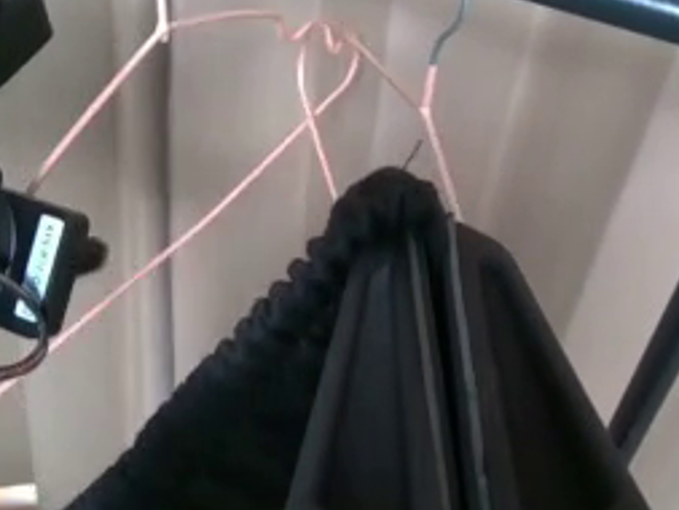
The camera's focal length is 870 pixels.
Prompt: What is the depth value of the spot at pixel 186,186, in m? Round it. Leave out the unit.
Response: 0.81

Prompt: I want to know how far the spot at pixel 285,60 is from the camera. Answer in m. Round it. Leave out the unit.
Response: 0.69

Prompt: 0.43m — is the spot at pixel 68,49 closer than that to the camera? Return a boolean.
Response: False

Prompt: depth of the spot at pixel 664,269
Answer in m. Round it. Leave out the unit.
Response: 0.65

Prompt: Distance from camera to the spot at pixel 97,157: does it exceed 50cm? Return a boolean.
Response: True

